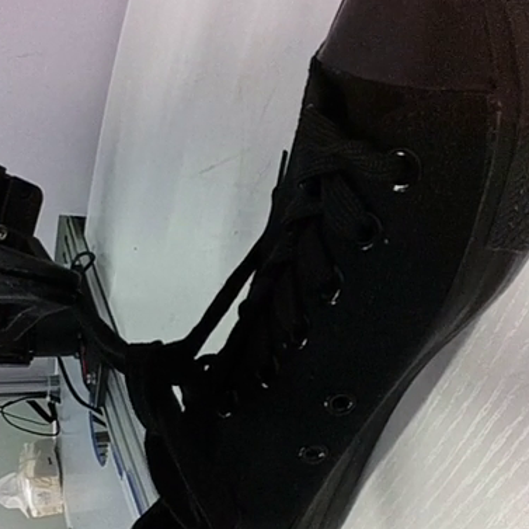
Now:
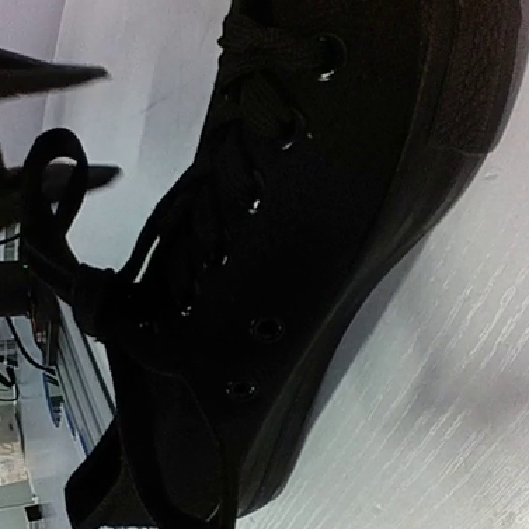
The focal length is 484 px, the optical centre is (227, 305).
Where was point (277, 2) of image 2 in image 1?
[354, 107]
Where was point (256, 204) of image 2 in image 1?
[335, 296]
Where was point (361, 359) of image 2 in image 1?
[414, 424]
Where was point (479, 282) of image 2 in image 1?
[523, 362]
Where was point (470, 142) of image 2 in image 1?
[521, 242]
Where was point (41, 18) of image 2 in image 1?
[93, 65]
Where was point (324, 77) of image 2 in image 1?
[400, 189]
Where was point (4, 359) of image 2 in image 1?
[47, 395]
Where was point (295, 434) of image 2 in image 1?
[350, 488]
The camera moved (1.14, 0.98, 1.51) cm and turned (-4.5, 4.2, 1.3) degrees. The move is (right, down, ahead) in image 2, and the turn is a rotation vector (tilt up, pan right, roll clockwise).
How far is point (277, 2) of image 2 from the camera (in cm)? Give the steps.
Match in image 1: (354, 107)
Lens distortion: too large to triangulate
Estimated depth: about 9.6 cm
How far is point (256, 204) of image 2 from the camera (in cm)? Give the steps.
Match in image 1: (335, 296)
Lens distortion: small
Without the rotation = (335, 296) rotated by (4.5, -4.2, -1.3) degrees = (298, 256)
Parallax in y = 256 - 204 = 52 px
Pixels from centre = 256 - 305 = -49 px
Depth = (focal length * move down - pixels from centre * move ahead) / parallax = (484 * 0.98 - (-49) * 1.51) / 52 = (474.32 - (-73.99)) / 52 = 548.31 / 52 = 10.5 cm
